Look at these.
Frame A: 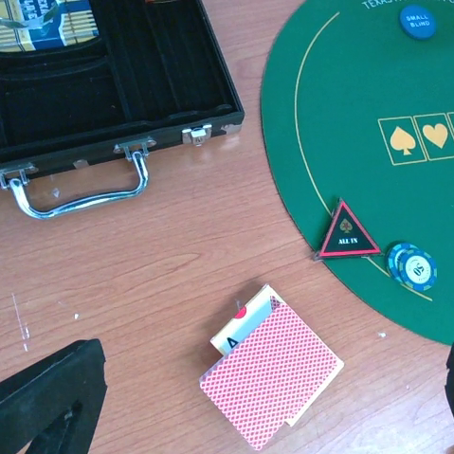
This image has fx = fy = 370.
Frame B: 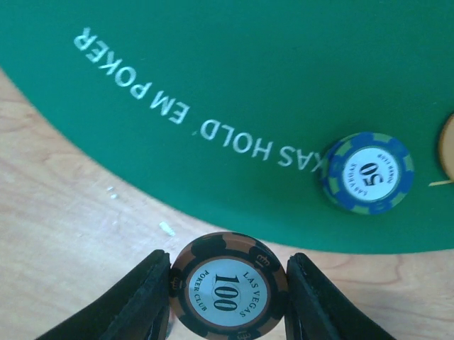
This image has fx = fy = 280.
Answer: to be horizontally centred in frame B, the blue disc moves left.
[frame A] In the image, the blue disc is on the right.
